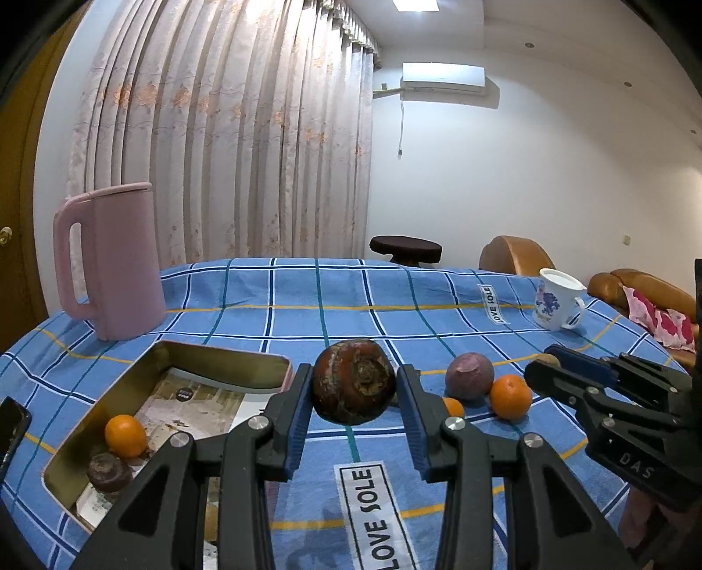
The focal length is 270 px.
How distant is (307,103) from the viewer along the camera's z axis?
1.36 metres

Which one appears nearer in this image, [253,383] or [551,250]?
[253,383]

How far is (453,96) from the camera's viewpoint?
6.257 feet

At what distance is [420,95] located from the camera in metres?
2.02

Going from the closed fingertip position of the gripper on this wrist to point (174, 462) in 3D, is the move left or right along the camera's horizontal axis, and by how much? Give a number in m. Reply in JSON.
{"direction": "left", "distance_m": 0.050}

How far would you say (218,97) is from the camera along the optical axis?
86.0 cm

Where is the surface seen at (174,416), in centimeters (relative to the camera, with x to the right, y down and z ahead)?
(-15.9, 10.2, 18.6)

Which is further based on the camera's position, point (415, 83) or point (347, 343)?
point (415, 83)

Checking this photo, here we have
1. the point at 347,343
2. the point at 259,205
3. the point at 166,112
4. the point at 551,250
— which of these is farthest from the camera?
the point at 551,250

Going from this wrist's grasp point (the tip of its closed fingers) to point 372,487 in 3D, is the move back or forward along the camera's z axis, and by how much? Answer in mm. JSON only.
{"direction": "forward", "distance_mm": 24}

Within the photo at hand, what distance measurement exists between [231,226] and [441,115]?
2213 millimetres

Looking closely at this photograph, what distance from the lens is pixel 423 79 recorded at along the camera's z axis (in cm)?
182.5

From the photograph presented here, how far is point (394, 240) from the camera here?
2312 mm

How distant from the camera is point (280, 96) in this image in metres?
1.10

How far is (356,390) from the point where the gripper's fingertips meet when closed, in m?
0.03

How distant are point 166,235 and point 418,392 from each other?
43.59 inches

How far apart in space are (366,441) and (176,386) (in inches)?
7.46

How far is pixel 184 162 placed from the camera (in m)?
0.84

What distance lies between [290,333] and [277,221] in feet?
3.92

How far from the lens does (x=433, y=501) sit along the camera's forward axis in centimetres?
14.2

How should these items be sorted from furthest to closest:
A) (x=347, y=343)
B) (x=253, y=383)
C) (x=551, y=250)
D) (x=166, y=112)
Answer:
(x=551, y=250)
(x=166, y=112)
(x=253, y=383)
(x=347, y=343)

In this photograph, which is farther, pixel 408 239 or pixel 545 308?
pixel 408 239

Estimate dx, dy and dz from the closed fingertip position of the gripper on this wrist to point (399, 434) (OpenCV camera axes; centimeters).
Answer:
(3.9, 7.6, 7.4)

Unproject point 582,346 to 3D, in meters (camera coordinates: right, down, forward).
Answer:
(0.406, 0.078, 0.346)

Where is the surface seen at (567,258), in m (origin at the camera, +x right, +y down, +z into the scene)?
(2.115, -0.429, 2.025)

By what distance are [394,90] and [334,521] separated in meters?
3.02
